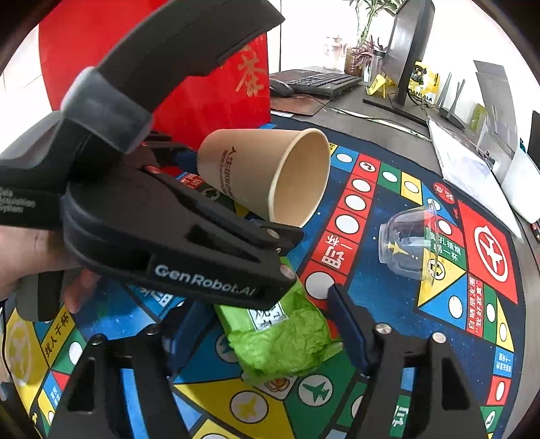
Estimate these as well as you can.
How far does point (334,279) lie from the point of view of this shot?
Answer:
13.0 centimetres
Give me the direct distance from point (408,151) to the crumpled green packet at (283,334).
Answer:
31.9 centimetres
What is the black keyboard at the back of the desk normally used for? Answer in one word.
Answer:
Typing
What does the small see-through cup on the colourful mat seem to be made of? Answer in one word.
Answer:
Plastic
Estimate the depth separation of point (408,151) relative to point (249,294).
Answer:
18.0 centimetres
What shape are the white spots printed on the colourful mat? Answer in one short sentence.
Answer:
The white spots are round.
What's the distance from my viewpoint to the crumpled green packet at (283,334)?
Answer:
9.2 centimetres
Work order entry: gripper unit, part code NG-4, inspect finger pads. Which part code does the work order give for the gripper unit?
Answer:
Part code NG-4
